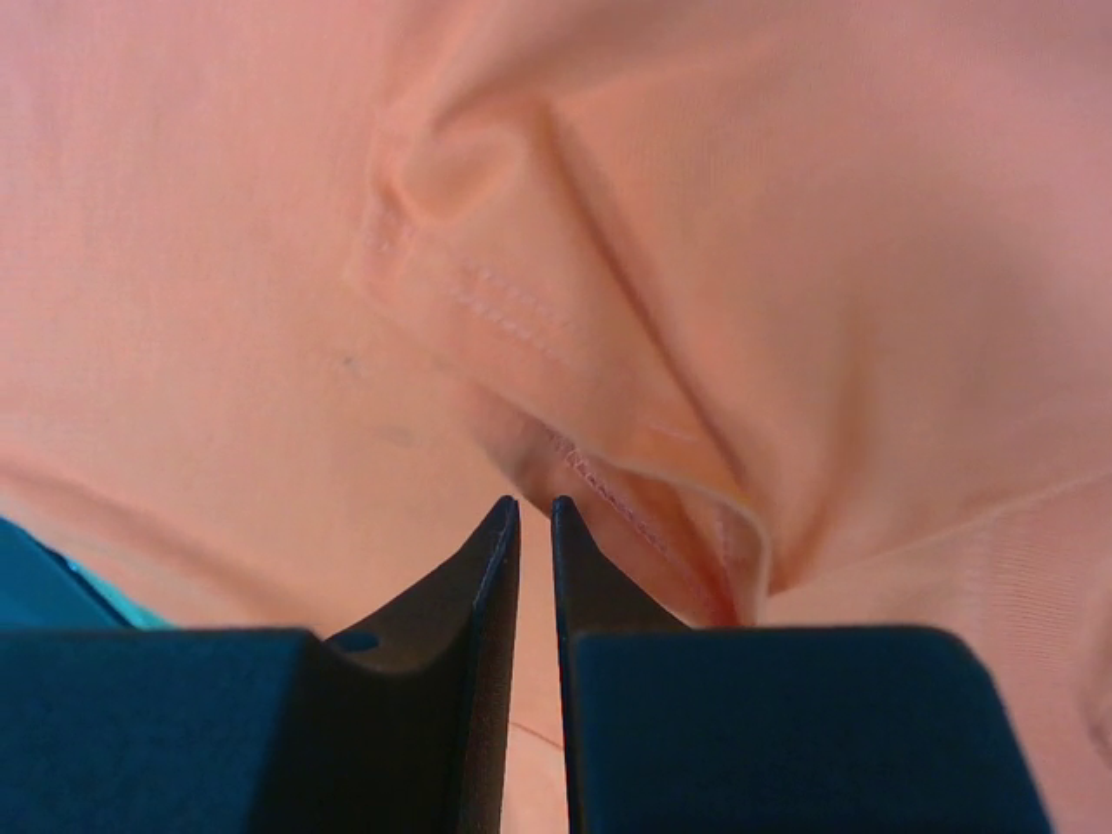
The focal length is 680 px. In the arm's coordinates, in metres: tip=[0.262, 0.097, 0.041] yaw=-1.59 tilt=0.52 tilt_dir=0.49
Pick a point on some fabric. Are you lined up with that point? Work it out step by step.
Fabric: at (747, 273)
Spot straight below the gripper: (567, 451)
Error right in the picture ≈ 0.040 m
Error up in the picture ≈ 0.047 m
Picture right, in the arm's axes = (cos(yaw), sin(yaw)) = (cos(-1.59), sin(-1.59)) = (-0.019, -1.000)
Picture up, in the arm's axes = (-sin(yaw), cos(yaw)) = (1.000, -0.019)
Move = error right * picture right + error up * picture up = 0.040 * (-0.019, -1.000) + 0.047 * (1.000, -0.019) = (0.046, -0.041) m
New position = tip + move = (0.262, 0.097) + (0.046, -0.041) = (0.308, 0.056) m
Distance to move = sqrt(0.046^2 + (-0.041)^2) = 0.062 m
Lined up (within 0.02 m)? 0.062 >= 0.02, so no
